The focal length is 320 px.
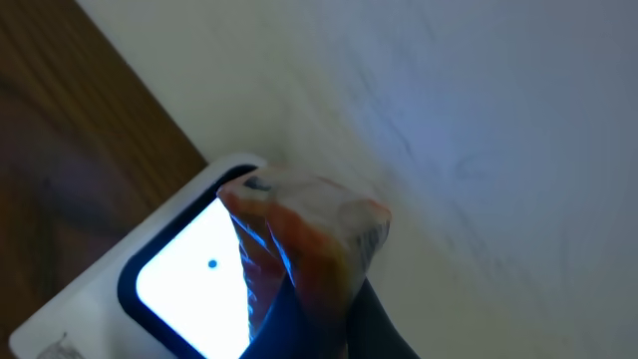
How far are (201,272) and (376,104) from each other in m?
0.127

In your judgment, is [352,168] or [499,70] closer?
[499,70]

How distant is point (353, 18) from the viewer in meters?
0.168

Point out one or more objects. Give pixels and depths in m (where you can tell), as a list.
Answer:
- orange wrapped packet [319, 234]
- white scanner screen [189, 284]: 0.139 m

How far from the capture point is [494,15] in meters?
0.144

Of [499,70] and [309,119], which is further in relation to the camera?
[309,119]

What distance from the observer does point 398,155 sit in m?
0.195

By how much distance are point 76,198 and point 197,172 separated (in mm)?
82

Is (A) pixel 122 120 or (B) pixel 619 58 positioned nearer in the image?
(B) pixel 619 58

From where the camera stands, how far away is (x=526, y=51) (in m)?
0.146

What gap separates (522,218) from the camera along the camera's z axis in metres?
0.183

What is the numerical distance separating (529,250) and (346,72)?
5.92 inches

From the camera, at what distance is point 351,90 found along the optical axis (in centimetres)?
18.7

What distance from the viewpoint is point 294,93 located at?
202mm

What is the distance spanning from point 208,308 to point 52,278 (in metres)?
0.091

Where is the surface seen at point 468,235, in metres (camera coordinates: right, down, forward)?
(0.095, 0.036, 0.202)

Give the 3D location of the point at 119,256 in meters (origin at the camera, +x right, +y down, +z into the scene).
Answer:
(-0.079, 0.032, 0.129)

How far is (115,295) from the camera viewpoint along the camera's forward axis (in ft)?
0.406
